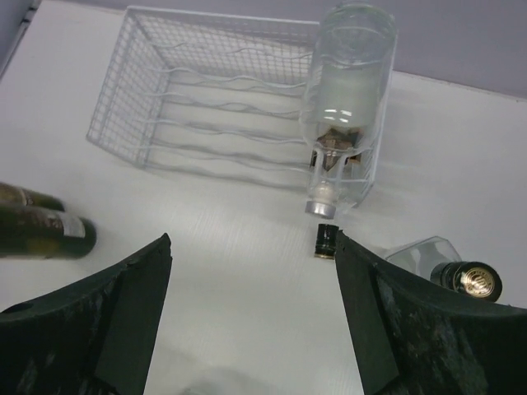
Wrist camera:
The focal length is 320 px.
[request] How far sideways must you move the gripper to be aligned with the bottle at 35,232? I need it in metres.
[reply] left 0.294
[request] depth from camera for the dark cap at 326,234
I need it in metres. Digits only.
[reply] 0.440
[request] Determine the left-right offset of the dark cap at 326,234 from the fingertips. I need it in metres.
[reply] right 0.090
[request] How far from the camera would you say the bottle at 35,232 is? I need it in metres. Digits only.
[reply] 0.419
